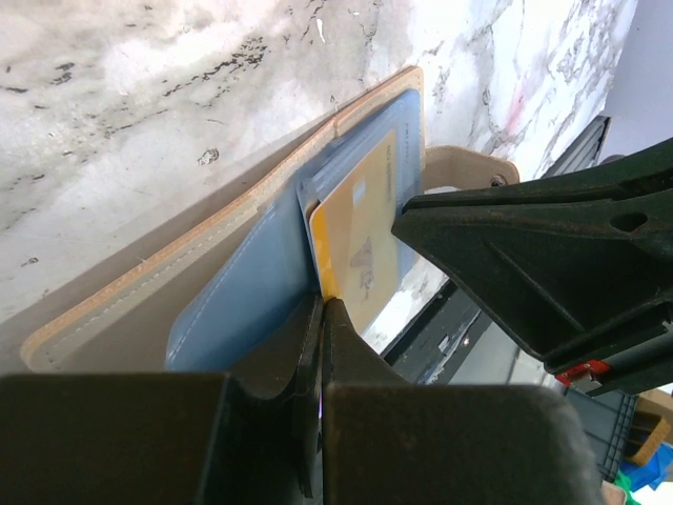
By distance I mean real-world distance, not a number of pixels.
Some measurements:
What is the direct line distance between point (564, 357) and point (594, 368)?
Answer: 1.1 centimeters.
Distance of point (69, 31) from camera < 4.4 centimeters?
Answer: No.
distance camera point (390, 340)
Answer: 24.8 centimeters.
